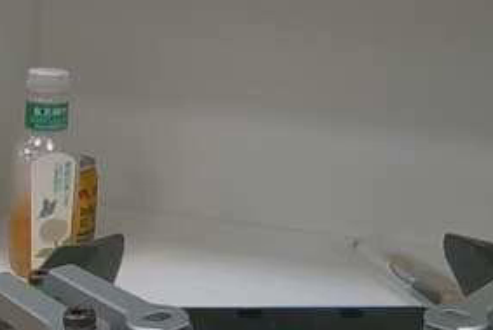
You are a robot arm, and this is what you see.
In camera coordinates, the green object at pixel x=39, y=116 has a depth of 0.63 m.
